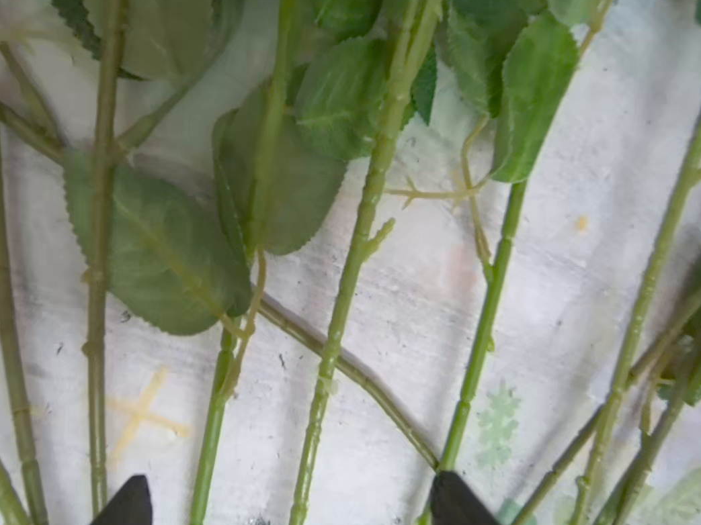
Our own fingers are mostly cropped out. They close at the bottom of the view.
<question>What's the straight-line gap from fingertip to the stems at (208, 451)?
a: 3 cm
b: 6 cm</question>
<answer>b</answer>
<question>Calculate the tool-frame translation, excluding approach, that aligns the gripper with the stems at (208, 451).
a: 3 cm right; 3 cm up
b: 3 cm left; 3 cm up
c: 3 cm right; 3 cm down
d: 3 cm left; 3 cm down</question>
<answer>d</answer>
